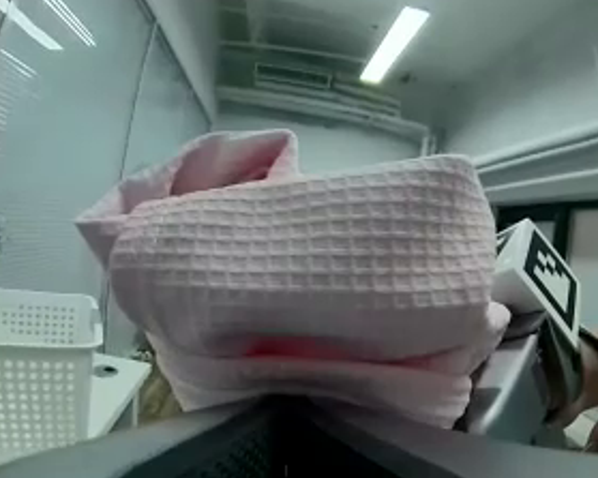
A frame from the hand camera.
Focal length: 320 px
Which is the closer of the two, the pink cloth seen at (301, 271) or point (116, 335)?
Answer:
The pink cloth seen at (301, 271) is nearer the lens.
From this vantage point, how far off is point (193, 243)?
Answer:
The camera is 95 mm from point (193, 243).
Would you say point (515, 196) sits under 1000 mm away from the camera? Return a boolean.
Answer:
false
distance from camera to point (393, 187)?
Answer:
93 mm.
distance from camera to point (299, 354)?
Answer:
The depth is 98 mm.
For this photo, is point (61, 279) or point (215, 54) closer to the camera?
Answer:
Point (61, 279) is nearer the lens.
